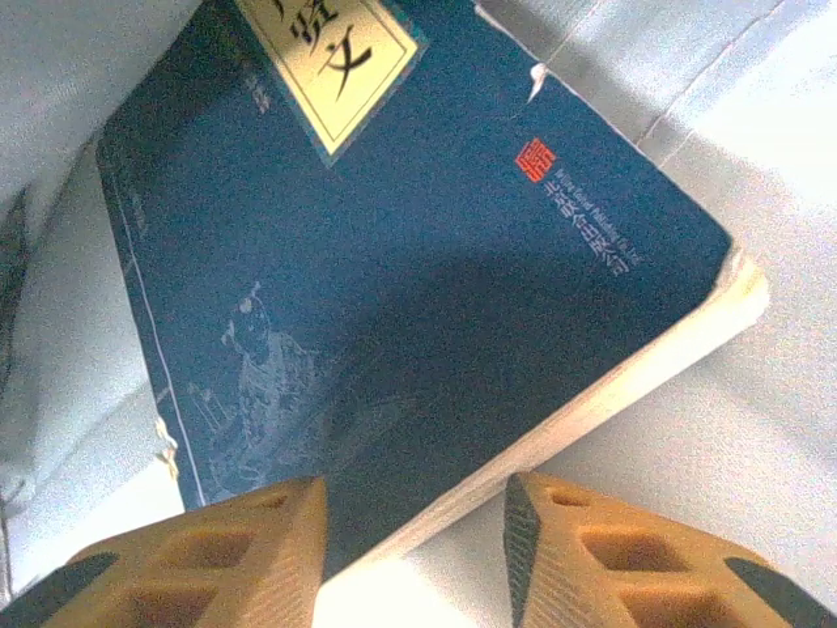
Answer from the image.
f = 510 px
remaining gripper advance to the navy book at 392,262: 2.5 centimeters.
fingertip-to-navy book at 392,262 lateral offset: 0.7 centimeters to the left.
